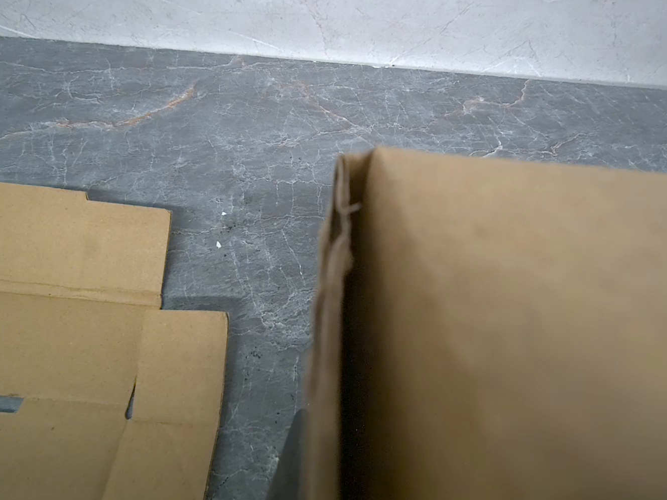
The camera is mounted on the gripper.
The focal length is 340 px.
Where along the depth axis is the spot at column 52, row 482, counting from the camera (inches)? 5.8in.
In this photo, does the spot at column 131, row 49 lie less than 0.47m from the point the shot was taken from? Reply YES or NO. YES.
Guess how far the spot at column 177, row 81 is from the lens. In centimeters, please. 30.5cm.
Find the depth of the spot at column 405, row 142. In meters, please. 0.291m.
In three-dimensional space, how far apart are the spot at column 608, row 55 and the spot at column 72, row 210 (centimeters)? 53.2cm.
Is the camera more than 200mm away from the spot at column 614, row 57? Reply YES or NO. YES.
